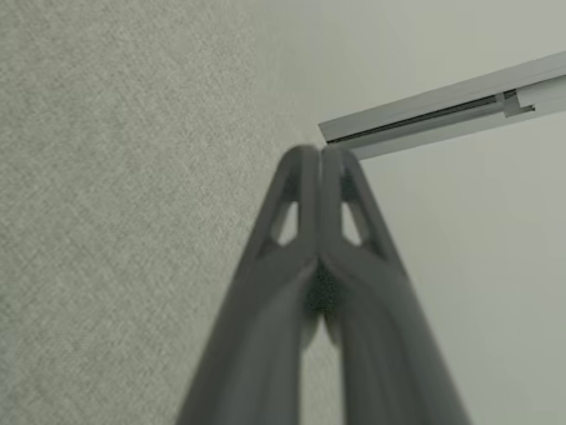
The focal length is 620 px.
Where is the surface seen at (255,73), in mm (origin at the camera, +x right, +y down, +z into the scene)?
(-15, -81, 348)

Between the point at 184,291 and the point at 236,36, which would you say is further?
the point at 236,36

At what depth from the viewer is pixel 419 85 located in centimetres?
70.4

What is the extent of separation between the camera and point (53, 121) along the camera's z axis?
203 mm

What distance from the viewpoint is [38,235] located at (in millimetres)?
190

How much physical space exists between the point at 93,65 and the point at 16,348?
102mm

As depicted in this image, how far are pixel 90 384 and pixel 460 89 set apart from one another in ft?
1.97

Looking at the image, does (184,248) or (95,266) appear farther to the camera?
(184,248)

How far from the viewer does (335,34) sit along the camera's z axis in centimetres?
69.1

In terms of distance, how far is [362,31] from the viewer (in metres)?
0.68

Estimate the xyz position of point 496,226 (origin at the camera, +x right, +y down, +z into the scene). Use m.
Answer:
(0.284, 0.018, 0.799)

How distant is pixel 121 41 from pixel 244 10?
0.13 metres

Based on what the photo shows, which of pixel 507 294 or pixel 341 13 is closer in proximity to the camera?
pixel 341 13

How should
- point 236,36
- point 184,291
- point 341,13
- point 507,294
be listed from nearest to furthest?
point 184,291 → point 236,36 → point 341,13 → point 507,294

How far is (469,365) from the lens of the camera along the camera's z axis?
94.5 centimetres

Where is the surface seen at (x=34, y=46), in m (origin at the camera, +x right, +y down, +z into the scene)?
(-0.081, -0.055, 0.202)

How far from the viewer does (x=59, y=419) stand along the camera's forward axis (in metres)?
0.18

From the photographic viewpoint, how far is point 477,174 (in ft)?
2.50

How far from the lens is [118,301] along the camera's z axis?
8.39 inches

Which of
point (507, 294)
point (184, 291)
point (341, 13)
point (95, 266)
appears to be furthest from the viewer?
point (507, 294)

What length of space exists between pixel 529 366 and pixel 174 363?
2.690 feet

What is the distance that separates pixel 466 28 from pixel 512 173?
0.20m

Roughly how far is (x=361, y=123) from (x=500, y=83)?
0.576 ft
